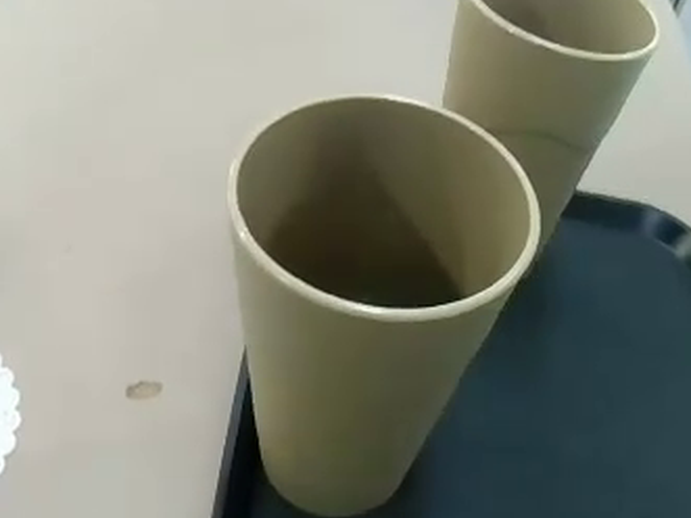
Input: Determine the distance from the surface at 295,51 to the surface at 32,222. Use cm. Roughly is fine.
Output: 22 centimeters.
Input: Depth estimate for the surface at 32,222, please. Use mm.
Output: 394 millimeters.
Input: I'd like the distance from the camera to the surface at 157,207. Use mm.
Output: 409 millimeters.
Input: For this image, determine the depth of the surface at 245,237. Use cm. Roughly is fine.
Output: 19 centimeters.
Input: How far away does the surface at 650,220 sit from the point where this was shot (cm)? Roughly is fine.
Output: 43 centimeters.
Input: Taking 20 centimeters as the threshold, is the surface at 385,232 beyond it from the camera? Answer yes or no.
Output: Yes.
